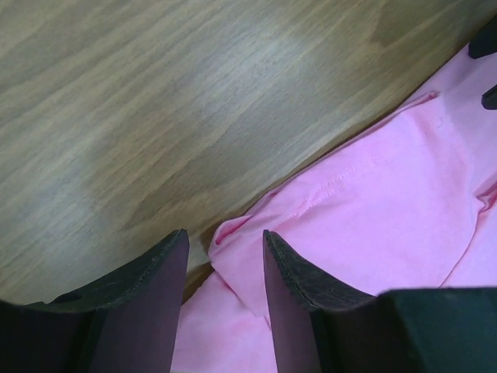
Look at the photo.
depth at the fabric near (395, 211) (inches):
8.7
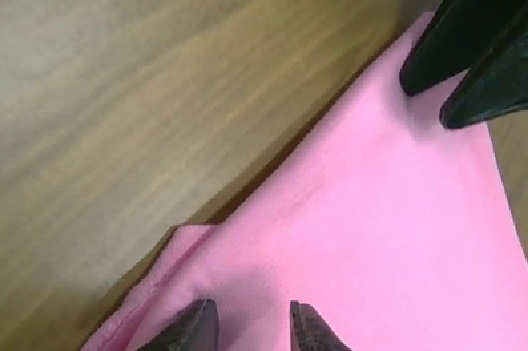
depth at the fabric near (381, 226) (inches):
8.6
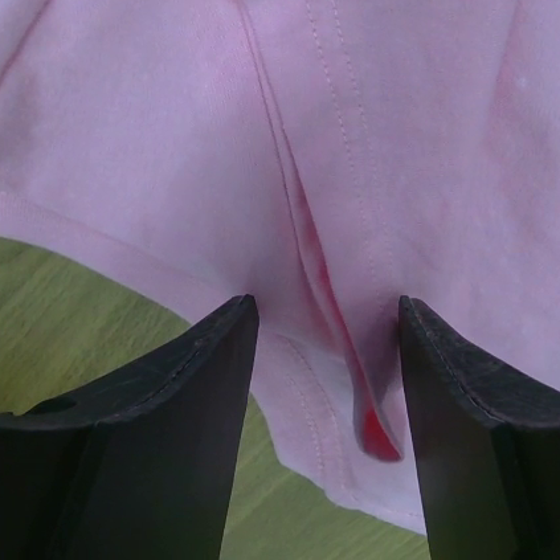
depth at the fabric near (499, 123) (inches):
5.8
